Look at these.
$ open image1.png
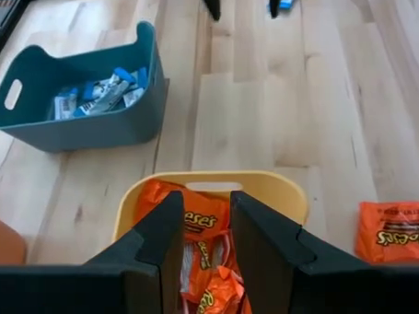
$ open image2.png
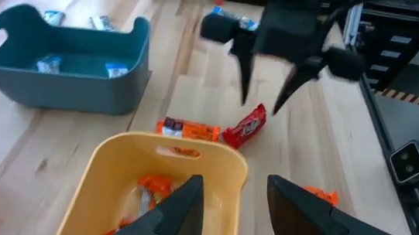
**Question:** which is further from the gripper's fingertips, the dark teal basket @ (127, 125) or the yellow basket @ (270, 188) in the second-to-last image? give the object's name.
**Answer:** dark teal basket

